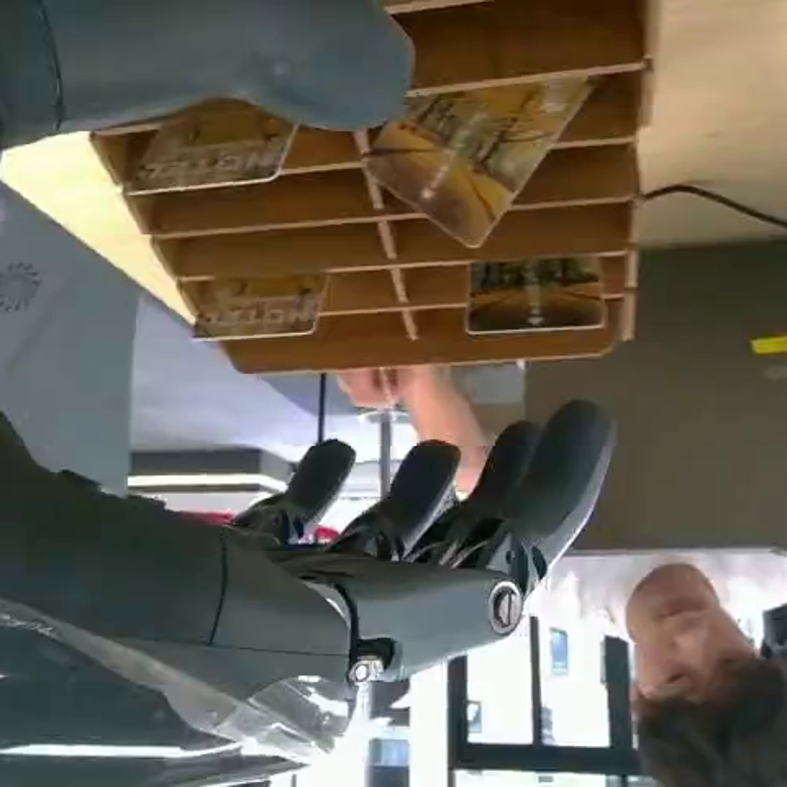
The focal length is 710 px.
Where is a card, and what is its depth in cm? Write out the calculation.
Location: (533, 295)
Edge pixels: (469, 299), (602, 291)
Size in pixels = √((602 − 469)² + (299 − 291)²) = 133 px
Physical size ≈ 5.3 cm
Depth = focal length × physical size ÷ size in pixels = 710 × 5.3 ÷ 133 = 28.3 cm
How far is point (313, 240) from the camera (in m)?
0.310
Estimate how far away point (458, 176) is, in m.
0.257
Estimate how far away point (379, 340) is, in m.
0.350
